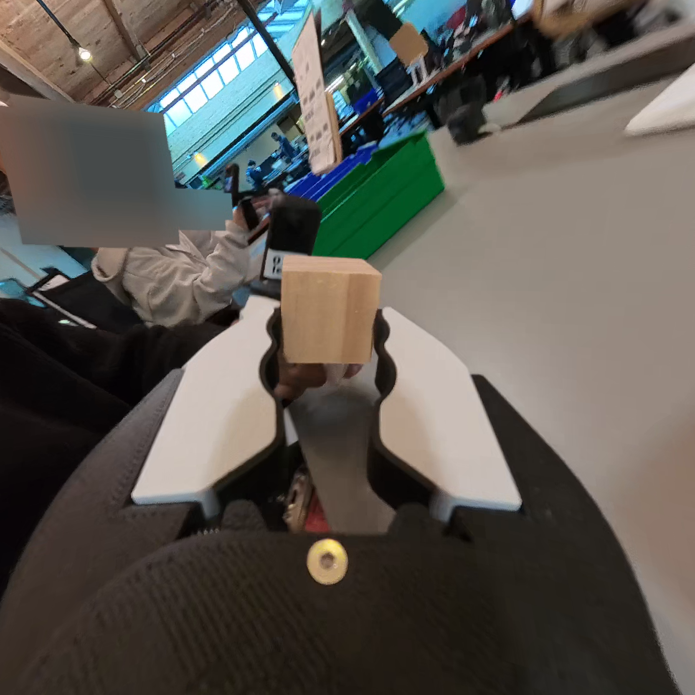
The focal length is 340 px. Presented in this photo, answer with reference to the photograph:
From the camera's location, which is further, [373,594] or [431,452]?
[431,452]

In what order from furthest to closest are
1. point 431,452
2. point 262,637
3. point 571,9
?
1. point 571,9
2. point 431,452
3. point 262,637

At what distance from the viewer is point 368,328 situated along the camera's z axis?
0.438ft

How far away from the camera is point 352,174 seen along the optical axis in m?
0.703

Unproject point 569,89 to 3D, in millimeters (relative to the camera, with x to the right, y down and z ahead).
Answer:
(366, -431, 556)

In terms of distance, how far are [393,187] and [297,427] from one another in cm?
41.3

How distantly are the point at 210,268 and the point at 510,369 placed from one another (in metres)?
0.970

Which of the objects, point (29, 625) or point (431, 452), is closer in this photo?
point (29, 625)

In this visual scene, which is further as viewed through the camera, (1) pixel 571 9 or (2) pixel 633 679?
(1) pixel 571 9

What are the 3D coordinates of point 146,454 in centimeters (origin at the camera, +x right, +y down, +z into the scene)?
(-4.2, 2.2, 6.9)

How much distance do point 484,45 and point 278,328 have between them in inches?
94.52

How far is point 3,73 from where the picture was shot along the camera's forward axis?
310.1 cm

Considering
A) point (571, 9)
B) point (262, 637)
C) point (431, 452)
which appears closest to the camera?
point (262, 637)

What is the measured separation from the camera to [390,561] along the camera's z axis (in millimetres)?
53

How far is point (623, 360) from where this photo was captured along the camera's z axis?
0.690ft

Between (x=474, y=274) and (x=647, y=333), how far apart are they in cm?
17.0

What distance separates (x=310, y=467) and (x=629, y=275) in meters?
0.288

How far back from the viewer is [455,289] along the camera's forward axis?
36.1cm

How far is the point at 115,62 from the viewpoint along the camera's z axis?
4276 millimetres

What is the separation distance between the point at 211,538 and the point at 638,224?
0.357 metres

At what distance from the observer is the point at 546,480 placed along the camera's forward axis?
0.233 feet

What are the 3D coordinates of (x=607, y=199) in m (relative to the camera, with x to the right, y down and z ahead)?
(0.237, -0.137, 0.315)

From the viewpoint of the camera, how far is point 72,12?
324.2cm
